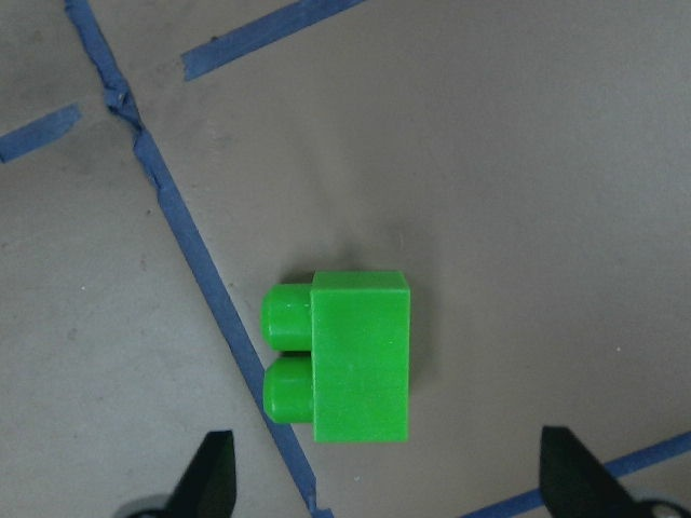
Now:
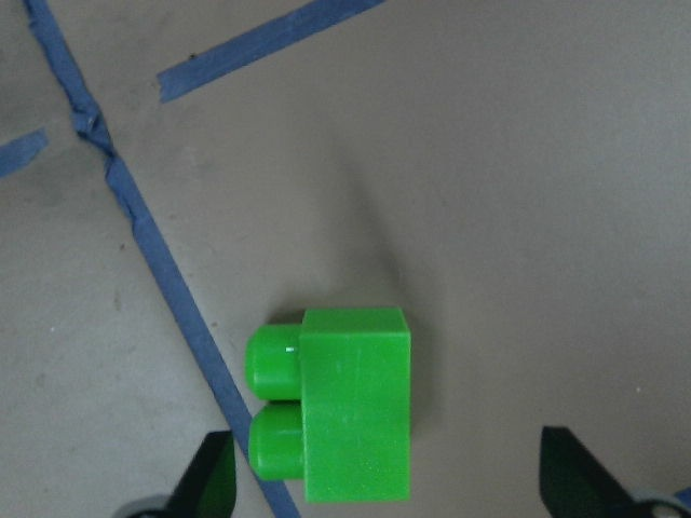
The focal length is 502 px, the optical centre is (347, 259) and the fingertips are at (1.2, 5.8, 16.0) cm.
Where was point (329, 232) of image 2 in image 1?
[338, 200]
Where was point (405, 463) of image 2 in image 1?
[404, 408]
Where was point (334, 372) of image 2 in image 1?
[341, 327]
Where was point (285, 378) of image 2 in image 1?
[297, 331]
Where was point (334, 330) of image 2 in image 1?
[341, 289]
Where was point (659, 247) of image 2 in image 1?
[639, 218]
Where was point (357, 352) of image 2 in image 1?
[362, 309]
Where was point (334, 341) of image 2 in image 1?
[341, 299]
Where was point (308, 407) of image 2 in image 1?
[317, 357]
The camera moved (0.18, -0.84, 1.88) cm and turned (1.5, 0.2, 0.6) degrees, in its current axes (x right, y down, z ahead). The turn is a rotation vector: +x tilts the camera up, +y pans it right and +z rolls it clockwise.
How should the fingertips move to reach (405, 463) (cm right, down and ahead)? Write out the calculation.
Match in image 1: (404, 408)
Lens distortion: small
With the camera's turn undone = (404, 408) rotated by (-1.5, -0.2, -0.6) degrees = (404, 422)
Disparity in y = 422 − 463 = -41 px
Pixels from centre = 422 − 259 = 163 px
Depth = (focal length × move down − pixels from centre × move ahead) ÷ disparity = (502 × (-0.84) − 163 × 1.88) ÷ (-41) = (-421.68 − 306.44) ÷ (-41) = -728.12 ÷ (-41) = 17.8 cm
Right of the camera = (x − centre x) × depth ÷ focal length = (405 − 347) × 17.8 ÷ 502 = 2.1 cm
Down from the camera = (y − centre y) × depth ÷ focal length = (463 − 259) × 17.8 ÷ 502 = 7.2 cm
Offset = (right, down, depth) − fingertips = (2.1, 7.2, 17.8) − (1.2, 5.8, 16.0) = (0.9, 1.4, 1.8) cm
Is that point where the fingertips would close? no
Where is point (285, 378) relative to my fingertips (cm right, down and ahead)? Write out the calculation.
Match in image 1: (297, 331)
Lens distortion: small
With the camera's turn undone = (297, 331) rotated by (-1.5, -0.2, -0.6) degrees = (296, 345)
Disparity in y = 345 − 378 = -33 px
Pixels from centre = 345 − 259 = 86 px
Depth = (focal length × move down − pixels from centre × move ahead) ÷ disparity = (502 × (-0.84) − 86 × 1.88) ÷ (-33) = (-421.68 − 161.68) ÷ (-33) = -583.36 ÷ (-33) = 17.7 cm
Right of the camera = (x − centre x) × depth ÷ focal length = (285 − 347) × 17.7 ÷ 502 = -2.2 cm
Down from the camera = (y − centre y) × depth ÷ focal length = (378 − 259) × 17.7 ÷ 502 = 4.2 cm
Offset = (right, down, depth) − fingertips = (-2.2, 4.2, 17.7) − (1.2, 5.8, 16.0) = (-3.4, -1.6, 1.7) cm
Is that point where the fingertips would close? no
